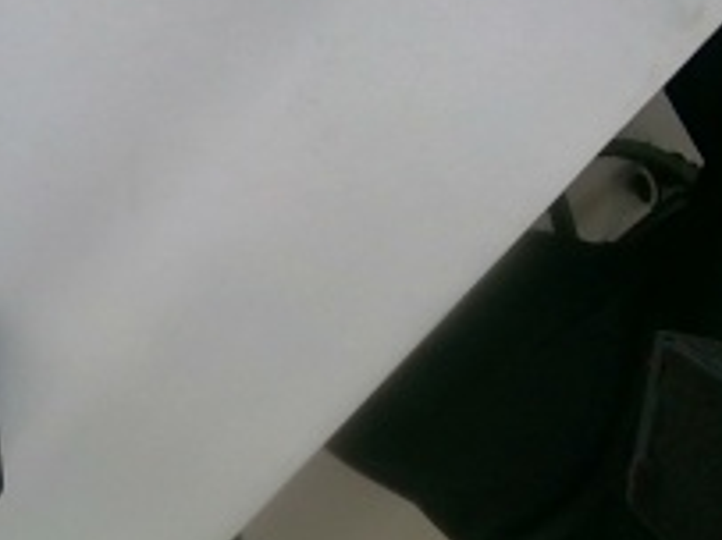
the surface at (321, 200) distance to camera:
11 inches.
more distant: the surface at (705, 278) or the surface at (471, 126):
The surface at (705, 278).
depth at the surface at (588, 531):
17 inches.
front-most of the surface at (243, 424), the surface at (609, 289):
The surface at (243, 424).
